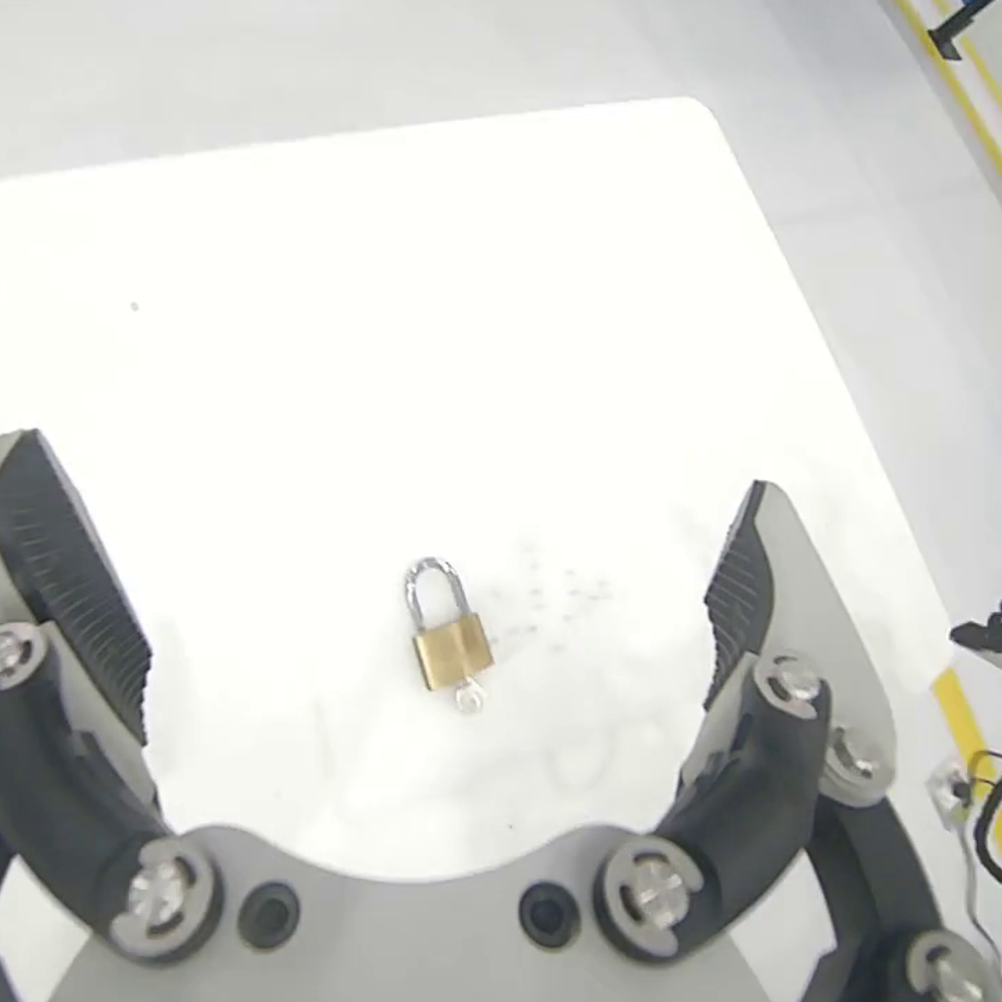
How wide must the gripper open to fit around the brass padlock seen at x=454, y=652, in meters? Digits only.
0.044

How big is the brass padlock seen at x=454, y=652 along its longest side, in meters? Digits only.
0.096

Guess how far the brass padlock seen at x=454, y=652 is from the lens. (Unit: meters) Digits only.
0.402

